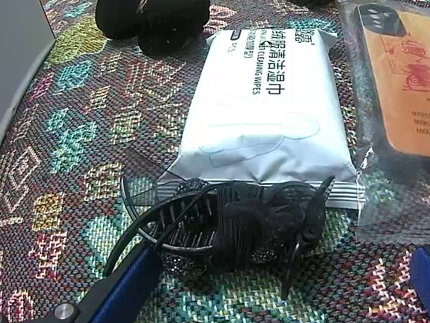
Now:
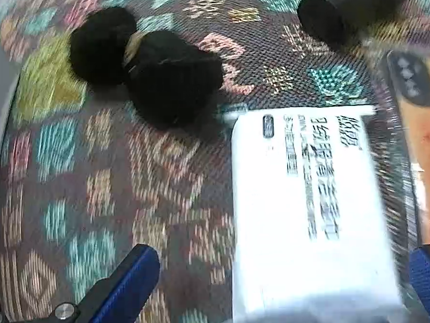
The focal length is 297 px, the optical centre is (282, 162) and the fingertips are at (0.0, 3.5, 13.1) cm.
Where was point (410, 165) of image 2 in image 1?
[370, 71]
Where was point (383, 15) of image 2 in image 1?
out of view
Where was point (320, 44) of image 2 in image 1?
[302, 7]
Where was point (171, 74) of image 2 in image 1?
[167, 6]
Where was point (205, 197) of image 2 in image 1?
[179, 95]
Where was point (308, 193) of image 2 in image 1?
[258, 67]
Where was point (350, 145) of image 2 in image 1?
[304, 41]
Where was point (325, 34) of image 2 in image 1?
[307, 2]
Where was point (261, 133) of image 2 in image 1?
[229, 37]
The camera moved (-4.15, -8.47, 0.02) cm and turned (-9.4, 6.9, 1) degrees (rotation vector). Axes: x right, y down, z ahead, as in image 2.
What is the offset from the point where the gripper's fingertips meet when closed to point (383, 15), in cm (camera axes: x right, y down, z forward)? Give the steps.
In image 1: out of view, so can't triangulate
Depth ≈ 22.7 cm
Right of the camera ≈ 8.8 cm
Down from the camera ≈ -12.8 cm
From the fingertips = (right, down, depth) − fingertips = (8.8, -12.8, 22.7) − (0.0, 3.5, 13.1) = (8.8, -16.3, 9.6) cm
Between the fingers? no
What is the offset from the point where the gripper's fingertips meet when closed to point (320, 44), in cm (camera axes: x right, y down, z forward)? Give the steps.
In image 1: (302, 7)
Lens distortion: too large to triangulate
Depth ≈ 21.3 cm
Right of the camera ≈ 2.9 cm
Down from the camera ≈ -9.0 cm
From the fingertips = (right, down, depth) − fingertips = (2.9, -9.0, 21.3) − (0.0, 3.5, 13.1) = (2.9, -12.5, 8.2) cm
Between the fingers? no
